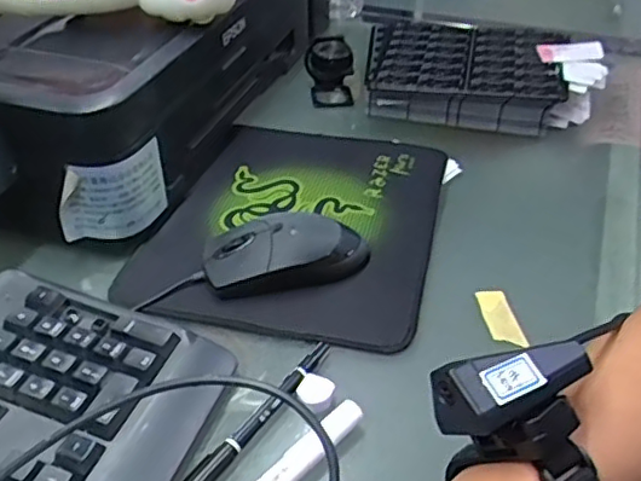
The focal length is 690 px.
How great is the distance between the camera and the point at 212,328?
0.445 meters

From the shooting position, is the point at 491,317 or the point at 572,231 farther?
the point at 572,231

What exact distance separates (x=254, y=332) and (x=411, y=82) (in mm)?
308

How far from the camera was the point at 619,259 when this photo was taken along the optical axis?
20.05 inches

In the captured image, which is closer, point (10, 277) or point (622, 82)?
point (10, 277)

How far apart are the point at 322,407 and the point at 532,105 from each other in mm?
379

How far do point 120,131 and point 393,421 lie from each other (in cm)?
25.5

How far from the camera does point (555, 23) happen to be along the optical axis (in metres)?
1.291

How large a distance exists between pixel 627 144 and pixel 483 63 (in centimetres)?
15.7

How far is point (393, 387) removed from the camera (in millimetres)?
402

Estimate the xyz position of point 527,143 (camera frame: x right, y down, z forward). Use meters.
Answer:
(0.197, -0.092, 0.650)

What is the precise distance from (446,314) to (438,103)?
268 mm

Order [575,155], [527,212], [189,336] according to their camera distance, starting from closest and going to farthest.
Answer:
[189,336] → [527,212] → [575,155]

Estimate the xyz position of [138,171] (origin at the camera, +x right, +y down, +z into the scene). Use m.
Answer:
(-0.127, -0.048, 0.477)

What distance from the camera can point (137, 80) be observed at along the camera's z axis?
1.503 feet

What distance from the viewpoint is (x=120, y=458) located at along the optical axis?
345 mm

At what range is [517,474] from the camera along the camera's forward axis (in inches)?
11.58

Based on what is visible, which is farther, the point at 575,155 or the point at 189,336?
the point at 575,155

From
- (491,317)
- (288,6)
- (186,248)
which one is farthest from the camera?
(288,6)

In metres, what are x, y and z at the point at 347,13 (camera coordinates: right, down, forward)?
(0.036, -0.298, 0.902)

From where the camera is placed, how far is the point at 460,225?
0.530 metres

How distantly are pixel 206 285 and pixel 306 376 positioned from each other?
0.347 feet

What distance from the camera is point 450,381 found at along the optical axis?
0.292 metres
